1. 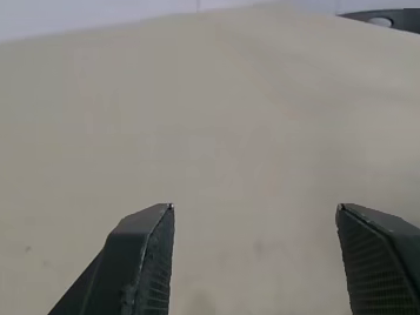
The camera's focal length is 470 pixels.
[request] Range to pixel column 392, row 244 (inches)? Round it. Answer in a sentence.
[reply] The image puts pixel column 392, row 244 at a depth of 3 inches.
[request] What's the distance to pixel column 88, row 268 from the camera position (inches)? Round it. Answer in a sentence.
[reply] Relative to the camera, pixel column 88, row 268 sits at a depth of 3 inches.
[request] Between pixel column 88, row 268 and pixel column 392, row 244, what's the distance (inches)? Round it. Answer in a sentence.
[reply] The estimated distance from pixel column 392, row 244 to pixel column 88, row 268 is 2 inches.
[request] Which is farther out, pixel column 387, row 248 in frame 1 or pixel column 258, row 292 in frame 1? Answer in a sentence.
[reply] As for pixel column 387, row 248 in frame 1 and pixel column 258, row 292 in frame 1, the farther away is pixel column 258, row 292 in frame 1.
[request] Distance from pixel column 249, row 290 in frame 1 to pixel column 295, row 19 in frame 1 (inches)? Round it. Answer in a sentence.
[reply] The direct distance between pixel column 295, row 19 in frame 1 and pixel column 249, row 290 in frame 1 works out to 28 inches.
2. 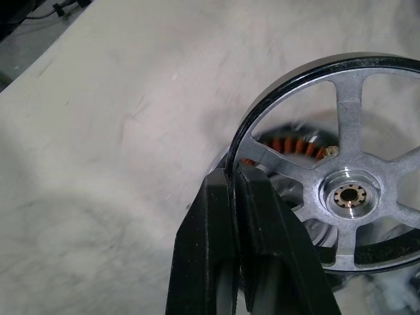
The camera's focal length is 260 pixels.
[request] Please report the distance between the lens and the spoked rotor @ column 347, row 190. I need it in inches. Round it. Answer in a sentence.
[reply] The image puts the spoked rotor @ column 347, row 190 at a depth of 4 inches.
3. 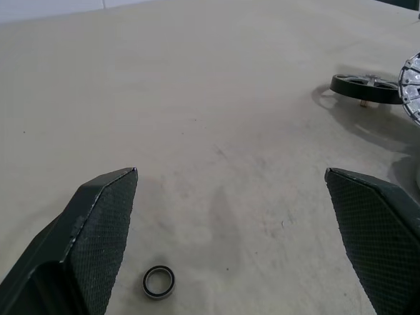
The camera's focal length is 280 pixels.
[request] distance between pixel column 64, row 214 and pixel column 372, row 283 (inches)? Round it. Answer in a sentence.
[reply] From pixel column 64, row 214 to pixel column 372, row 283 it is 3 inches.
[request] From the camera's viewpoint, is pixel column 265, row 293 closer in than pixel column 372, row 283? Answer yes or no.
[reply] No
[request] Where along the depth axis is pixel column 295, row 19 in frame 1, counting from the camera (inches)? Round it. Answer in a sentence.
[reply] The camera is separated from pixel column 295, row 19 in frame 1 by 33 inches.
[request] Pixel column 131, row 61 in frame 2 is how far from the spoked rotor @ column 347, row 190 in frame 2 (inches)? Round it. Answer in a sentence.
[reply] The distance of the spoked rotor @ column 347, row 190 in frame 2 from pixel column 131, row 61 in frame 2 is about 6 inches.
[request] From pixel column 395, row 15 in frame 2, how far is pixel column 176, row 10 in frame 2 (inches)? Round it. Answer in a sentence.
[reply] Going straight from pixel column 395, row 15 in frame 2 to pixel column 176, row 10 in frame 2 covers 6 inches.
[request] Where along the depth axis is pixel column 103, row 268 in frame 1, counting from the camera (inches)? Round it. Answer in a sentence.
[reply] Looking through the camera, pixel column 103, row 268 in frame 1 is about 3 inches away.
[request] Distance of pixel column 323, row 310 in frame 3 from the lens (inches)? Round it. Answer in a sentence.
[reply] The distance between the lens and pixel column 323, row 310 in frame 3 is 6 inches.
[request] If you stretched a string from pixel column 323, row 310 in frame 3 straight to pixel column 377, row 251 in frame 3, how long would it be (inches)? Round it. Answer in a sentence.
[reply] The segment joining pixel column 323, row 310 in frame 3 and pixel column 377, row 251 in frame 3 has a length of 4 inches.
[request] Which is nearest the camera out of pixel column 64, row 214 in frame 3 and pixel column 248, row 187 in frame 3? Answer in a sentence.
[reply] Between pixel column 64, row 214 in frame 3 and pixel column 248, row 187 in frame 3, the one more in the foreground is pixel column 64, row 214 in frame 3.
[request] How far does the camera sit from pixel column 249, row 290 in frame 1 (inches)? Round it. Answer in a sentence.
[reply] The z-distance from the camera to pixel column 249, row 290 in frame 1 is 9 inches.
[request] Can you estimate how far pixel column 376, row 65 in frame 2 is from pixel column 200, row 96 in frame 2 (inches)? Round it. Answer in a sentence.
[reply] The straight-line distance between pixel column 200, row 96 in frame 2 and pixel column 376, row 65 in frame 2 is 4 inches.
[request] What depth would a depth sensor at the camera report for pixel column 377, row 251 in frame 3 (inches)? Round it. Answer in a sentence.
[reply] Pixel column 377, row 251 in frame 3 lies at roughly 3 inches from the camera.
